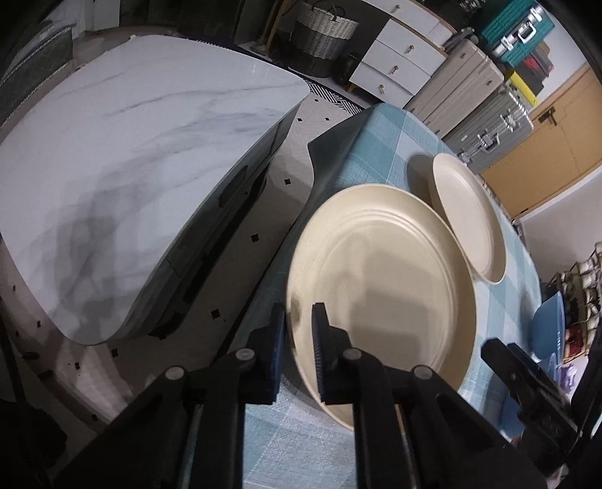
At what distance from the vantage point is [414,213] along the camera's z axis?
0.624 feet

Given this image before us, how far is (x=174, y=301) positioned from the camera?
359 mm

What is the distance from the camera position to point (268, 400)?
65 mm

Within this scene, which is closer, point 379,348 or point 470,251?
point 379,348

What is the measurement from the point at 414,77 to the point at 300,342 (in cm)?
132.1

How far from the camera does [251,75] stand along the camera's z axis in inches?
13.72

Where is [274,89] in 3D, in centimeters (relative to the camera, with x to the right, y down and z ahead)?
(-4.5, -29.8, 35.2)

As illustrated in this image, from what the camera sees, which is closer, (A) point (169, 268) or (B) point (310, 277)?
(B) point (310, 277)

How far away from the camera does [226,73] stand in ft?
1.08

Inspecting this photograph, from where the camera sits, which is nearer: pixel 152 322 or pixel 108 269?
pixel 108 269

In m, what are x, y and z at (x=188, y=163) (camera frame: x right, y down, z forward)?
(-0.135, -0.106, 0.245)

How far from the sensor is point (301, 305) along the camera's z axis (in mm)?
136

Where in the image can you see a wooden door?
(546, 139)

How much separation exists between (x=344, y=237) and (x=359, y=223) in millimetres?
19

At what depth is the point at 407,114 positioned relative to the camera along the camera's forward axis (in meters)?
0.32

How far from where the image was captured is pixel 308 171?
0.79 m

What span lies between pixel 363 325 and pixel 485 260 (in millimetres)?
250

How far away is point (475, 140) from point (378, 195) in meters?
1.34
